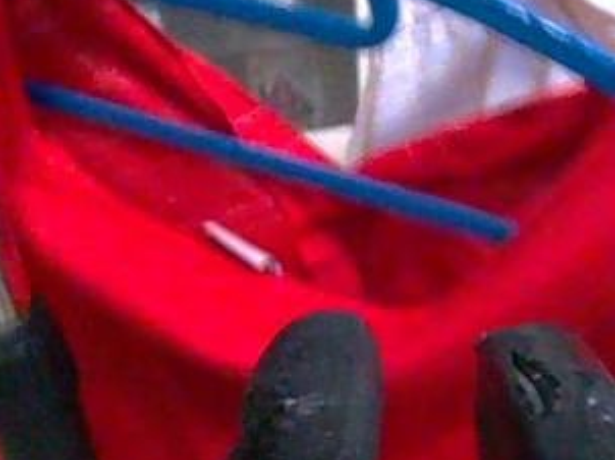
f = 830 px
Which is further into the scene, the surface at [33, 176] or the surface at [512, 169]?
the surface at [33, 176]
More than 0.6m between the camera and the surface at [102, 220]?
no
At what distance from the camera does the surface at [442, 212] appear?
0.202m
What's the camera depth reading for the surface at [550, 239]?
0.178m
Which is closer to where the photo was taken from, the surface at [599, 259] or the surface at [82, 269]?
the surface at [599, 259]
